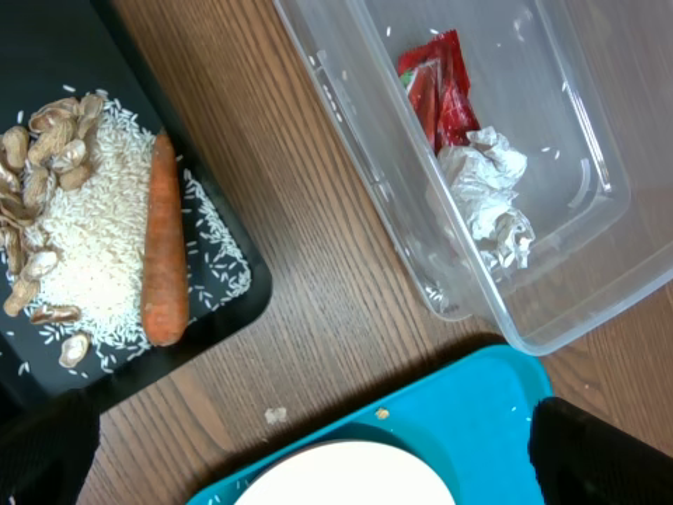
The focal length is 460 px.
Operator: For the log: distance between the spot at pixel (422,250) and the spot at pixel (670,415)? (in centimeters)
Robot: about 29.7 cm
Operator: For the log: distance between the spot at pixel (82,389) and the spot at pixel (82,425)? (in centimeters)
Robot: about 22.8 cm
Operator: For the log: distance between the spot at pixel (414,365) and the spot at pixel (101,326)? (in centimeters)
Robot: about 21.9 cm
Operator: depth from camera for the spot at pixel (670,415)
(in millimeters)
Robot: about 420 mm
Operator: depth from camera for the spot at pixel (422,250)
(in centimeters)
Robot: about 32.9 cm
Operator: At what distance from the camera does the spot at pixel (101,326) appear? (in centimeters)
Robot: about 27.6 cm
